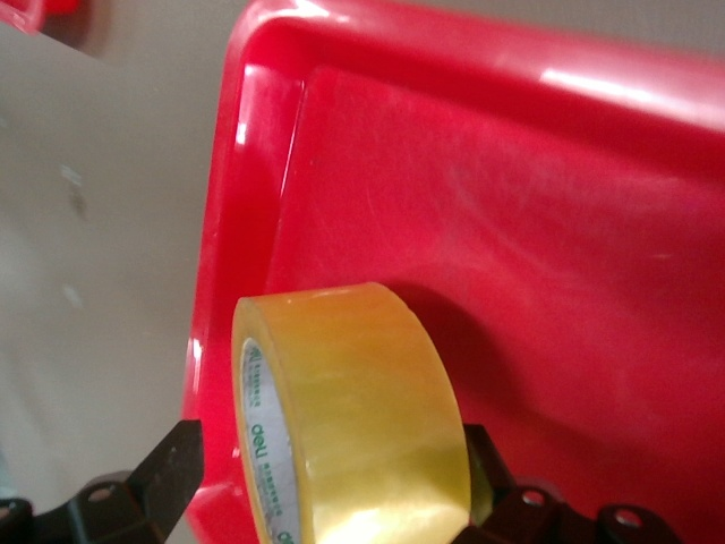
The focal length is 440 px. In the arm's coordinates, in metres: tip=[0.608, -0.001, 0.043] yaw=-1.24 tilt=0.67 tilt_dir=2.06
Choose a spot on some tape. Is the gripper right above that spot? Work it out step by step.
Tape: pixel (363, 418)
Going straight down, the gripper lands at: (401, 388)
Gap right in the image ~ 0.030 m (as if seen from straight overhead; perspective puts the point's pixel left of the landing spot)
Gap up in the image ~ 0.027 m (as if seen from straight overhead; perspective puts the point's pixel below the landing spot)
Image right, in the arm's axes = (cos(yaw), sin(yaw)) = (cos(-1.24), sin(-1.24)) = (0.325, -0.946)
Image up, in the arm's axes = (-sin(yaw), cos(yaw)) = (0.946, 0.325)
Move = gap right * image right + gap up * image up = 0.030 * (0.325, -0.946) + 0.027 * (0.946, 0.325) = (0.035, -0.020) m
Goal = tip + move = (0.608, -0.001) + (0.035, -0.020) = (0.643, -0.021) m
Distance to move = sqrt(0.035**2 + (-0.020)**2) = 0.040 m
Lined up (within 0.02 m)? 0.040 >= 0.02, so no
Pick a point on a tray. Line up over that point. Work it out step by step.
Tray: pixel (509, 227)
Going straight down, the gripper lands at: (401, 388)
Gap right in the image ~ 0.045 m
Gap up in the image ~ 0.075 m
Image right, in the arm's axes = (cos(yaw), sin(yaw)) = (cos(-1.24), sin(-1.24)) = (0.325, -0.946)
Image up, in the arm's axes = (-sin(yaw), cos(yaw)) = (0.946, 0.325)
Move = gap right * image right + gap up * image up = 0.045 * (0.325, -0.946) + 0.075 * (0.946, 0.325) = (0.086, -0.018) m
Goal = tip + move = (0.608, -0.001) + (0.086, -0.018) = (0.694, -0.019) m
Distance to move = sqrt(0.086**2 + (-0.018)**2) = 0.088 m
Lined up already (within 0.02 m)? 0.088 >= 0.02, so no
